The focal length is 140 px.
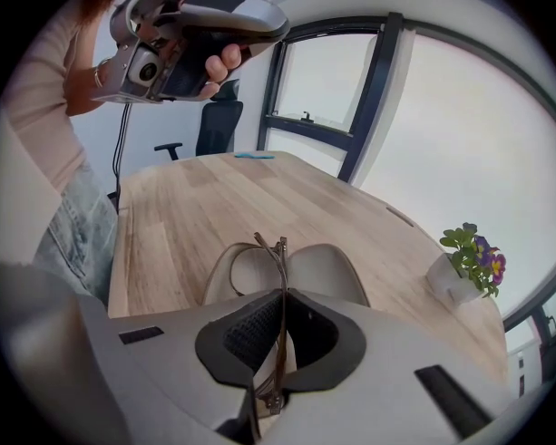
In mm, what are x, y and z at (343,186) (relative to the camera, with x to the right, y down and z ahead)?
(246, -138, 477)

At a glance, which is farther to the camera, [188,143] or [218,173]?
[188,143]

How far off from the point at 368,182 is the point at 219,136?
1125 mm

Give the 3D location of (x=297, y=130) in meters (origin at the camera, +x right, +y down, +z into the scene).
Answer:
(0.147, -0.703, 0.917)

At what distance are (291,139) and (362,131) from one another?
590 millimetres

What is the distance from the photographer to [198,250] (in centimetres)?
18.0

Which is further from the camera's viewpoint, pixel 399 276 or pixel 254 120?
pixel 254 120

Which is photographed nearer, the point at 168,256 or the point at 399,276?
the point at 168,256

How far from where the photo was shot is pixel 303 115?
877 mm

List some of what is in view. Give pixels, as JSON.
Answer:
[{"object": "thin metal-framed glasses", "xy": [281, 258]}]

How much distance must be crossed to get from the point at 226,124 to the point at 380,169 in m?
1.09

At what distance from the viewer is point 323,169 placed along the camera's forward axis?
0.92 metres

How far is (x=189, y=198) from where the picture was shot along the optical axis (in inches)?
10.56

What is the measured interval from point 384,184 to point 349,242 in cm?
71.4

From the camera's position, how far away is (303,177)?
0.46 metres

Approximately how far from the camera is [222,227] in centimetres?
22.2

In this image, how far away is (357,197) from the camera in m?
0.43

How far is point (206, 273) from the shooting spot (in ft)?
0.52
